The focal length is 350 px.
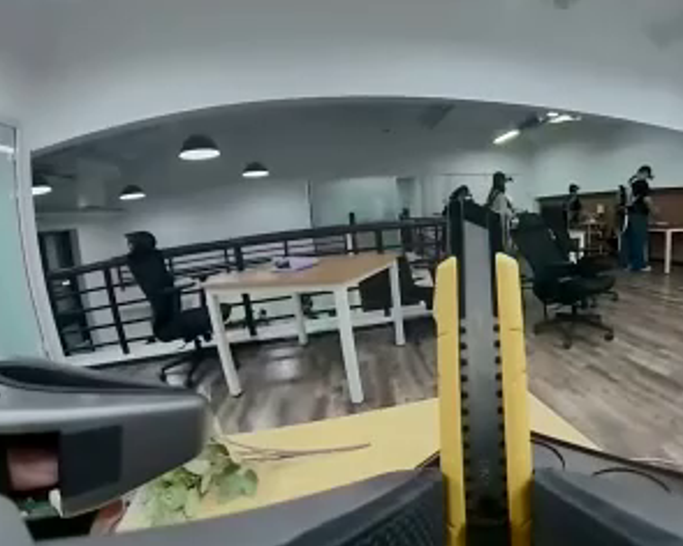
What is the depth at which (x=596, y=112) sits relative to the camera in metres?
2.882

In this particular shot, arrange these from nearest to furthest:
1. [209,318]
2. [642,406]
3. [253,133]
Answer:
[642,406] < [209,318] < [253,133]

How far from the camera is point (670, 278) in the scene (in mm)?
3232

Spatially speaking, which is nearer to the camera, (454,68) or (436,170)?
(454,68)

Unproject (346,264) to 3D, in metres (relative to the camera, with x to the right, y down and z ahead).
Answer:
(0.026, -0.051, 2.274)

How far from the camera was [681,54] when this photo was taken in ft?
8.880

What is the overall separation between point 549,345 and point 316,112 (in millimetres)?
5038

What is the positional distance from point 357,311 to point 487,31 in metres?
2.975

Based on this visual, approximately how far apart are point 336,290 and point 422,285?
1.060 meters

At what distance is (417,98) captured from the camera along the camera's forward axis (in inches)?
116.14

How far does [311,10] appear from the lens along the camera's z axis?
2.810 m

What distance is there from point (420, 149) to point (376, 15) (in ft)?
9.526

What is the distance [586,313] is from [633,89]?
2812 millimetres

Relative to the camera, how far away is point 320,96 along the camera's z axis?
9.585ft

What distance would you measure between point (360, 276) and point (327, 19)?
2.370 metres

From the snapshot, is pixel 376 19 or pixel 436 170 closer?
pixel 376 19

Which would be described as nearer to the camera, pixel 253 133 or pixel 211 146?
pixel 211 146

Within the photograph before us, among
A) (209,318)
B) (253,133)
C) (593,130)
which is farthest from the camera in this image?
(253,133)

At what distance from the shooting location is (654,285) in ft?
10.082

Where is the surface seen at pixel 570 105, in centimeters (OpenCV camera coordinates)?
(217.4, -182.2, 289.2)

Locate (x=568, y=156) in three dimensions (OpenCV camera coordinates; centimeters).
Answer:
(328.6, -191.0, 445.6)

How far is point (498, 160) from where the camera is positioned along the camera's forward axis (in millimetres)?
5042

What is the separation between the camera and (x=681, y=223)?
136.02 inches
